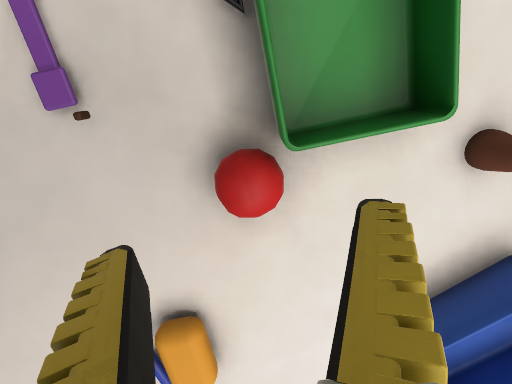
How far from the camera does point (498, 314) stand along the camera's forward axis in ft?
0.843

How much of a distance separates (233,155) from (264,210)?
0.163ft

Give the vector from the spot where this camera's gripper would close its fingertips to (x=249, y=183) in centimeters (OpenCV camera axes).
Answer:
(-0.1, -3.4, 7.3)

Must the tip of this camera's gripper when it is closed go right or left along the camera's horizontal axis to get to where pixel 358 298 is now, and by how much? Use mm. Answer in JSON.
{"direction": "right", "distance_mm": 31}

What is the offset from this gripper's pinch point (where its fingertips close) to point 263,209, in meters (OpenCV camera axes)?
(0.010, -0.014, 0.086)

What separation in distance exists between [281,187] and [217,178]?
5.1 cm

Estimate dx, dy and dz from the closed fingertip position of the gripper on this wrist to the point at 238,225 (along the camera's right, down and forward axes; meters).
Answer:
(-0.013, 0.005, 0.144)

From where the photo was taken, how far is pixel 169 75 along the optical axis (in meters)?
0.236

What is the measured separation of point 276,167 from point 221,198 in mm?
49

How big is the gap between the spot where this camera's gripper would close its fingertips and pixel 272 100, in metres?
0.135

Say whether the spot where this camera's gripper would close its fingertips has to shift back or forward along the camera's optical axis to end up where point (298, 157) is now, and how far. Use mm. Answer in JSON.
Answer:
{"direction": "forward", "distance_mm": 122}

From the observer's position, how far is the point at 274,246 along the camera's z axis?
28.9 centimetres

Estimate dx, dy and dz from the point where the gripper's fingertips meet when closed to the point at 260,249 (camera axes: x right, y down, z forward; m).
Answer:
(0.009, 0.031, 0.153)

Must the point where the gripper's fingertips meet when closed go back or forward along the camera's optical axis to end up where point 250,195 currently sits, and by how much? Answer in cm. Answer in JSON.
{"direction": "forward", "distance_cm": 7.5}

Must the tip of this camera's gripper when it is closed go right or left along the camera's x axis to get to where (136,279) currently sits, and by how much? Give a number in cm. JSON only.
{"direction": "left", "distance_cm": 4.6}

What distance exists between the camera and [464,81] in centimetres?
23.9

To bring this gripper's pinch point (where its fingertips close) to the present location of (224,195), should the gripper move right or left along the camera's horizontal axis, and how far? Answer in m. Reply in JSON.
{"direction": "left", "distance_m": 0.020}

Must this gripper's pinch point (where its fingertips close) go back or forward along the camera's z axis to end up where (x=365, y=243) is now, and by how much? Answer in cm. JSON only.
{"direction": "back", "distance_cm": 4.1}

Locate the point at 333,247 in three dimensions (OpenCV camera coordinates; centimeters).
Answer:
(7.8, 5.6, 29.0)

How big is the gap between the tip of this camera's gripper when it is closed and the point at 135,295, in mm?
52
